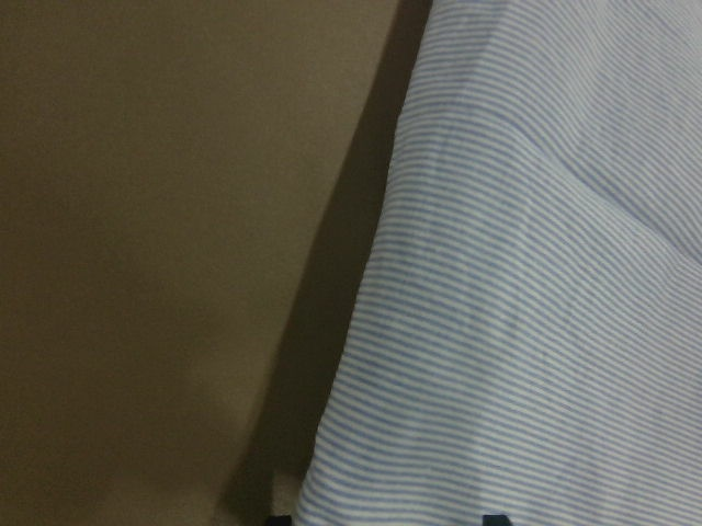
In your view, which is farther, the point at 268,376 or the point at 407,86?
the point at 407,86

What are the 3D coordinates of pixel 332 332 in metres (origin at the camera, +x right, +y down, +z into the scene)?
(-0.006, 0.022, 0.166)

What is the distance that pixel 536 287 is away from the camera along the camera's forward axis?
0.180m

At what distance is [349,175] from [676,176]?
148 mm

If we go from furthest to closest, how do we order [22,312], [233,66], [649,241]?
[649,241] → [233,66] → [22,312]

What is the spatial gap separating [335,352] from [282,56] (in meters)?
0.097

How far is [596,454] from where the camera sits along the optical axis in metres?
0.192

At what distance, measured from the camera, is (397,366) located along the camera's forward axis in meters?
0.157

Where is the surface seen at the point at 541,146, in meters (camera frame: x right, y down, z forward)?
(0.069, -0.043, 0.185)

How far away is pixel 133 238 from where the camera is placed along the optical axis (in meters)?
0.145

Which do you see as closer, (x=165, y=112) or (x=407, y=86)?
(x=165, y=112)

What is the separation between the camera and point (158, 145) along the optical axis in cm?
14.9

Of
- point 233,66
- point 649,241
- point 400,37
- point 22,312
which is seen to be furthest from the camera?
point 649,241

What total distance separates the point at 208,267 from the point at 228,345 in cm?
2.4

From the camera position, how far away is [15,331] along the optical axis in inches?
5.25

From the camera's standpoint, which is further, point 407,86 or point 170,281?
point 407,86

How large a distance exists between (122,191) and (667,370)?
22.1 cm

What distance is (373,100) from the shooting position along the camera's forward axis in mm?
175

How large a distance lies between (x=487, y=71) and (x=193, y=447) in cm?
15.5

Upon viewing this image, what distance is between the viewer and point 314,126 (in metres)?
0.167

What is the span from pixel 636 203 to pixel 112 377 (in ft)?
0.666

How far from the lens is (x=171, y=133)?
0.150m

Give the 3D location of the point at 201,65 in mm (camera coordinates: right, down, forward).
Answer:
(-45, -61, 154)
